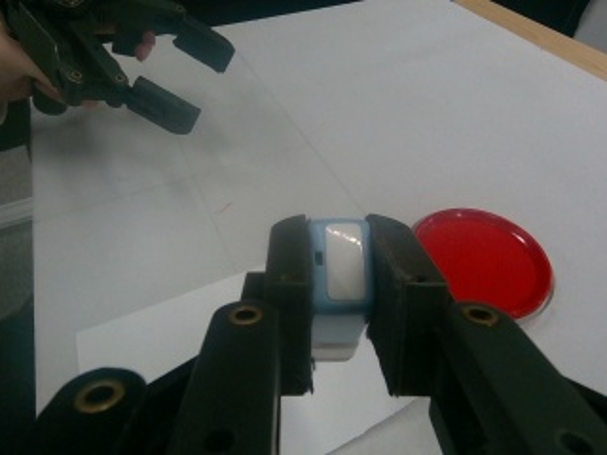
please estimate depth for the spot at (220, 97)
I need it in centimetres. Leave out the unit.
36.7
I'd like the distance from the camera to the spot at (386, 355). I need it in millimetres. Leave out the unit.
82
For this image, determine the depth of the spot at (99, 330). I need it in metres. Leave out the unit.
0.213
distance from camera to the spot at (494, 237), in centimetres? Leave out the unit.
24.0
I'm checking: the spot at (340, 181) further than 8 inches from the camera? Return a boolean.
true
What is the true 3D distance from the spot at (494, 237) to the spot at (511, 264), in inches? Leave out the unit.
0.8
